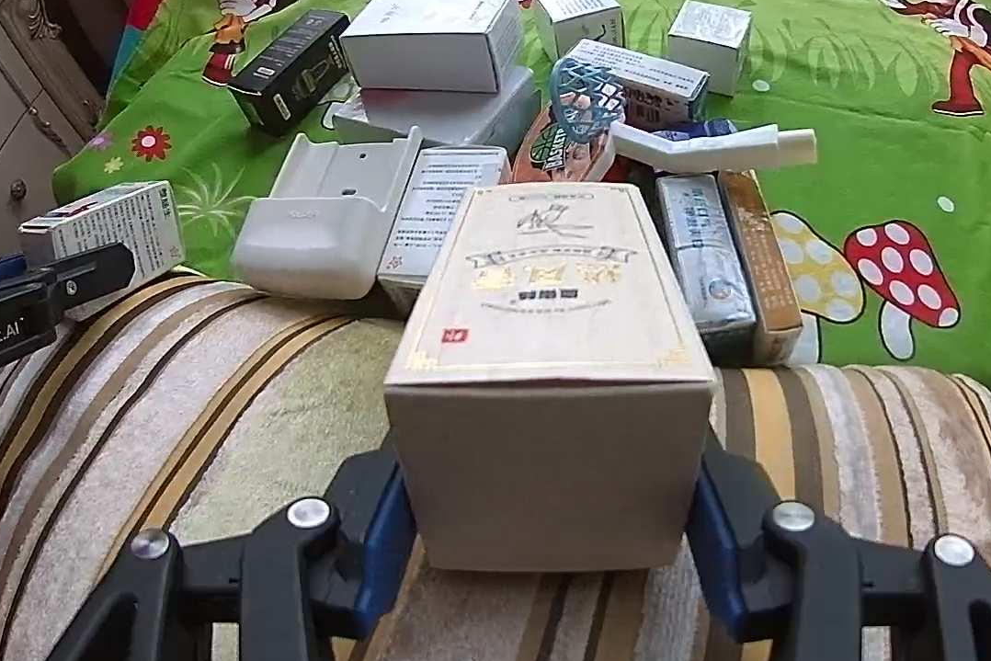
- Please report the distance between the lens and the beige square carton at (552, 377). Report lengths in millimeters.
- 80 millimeters
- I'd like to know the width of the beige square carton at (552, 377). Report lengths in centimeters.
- 5.0 centimeters
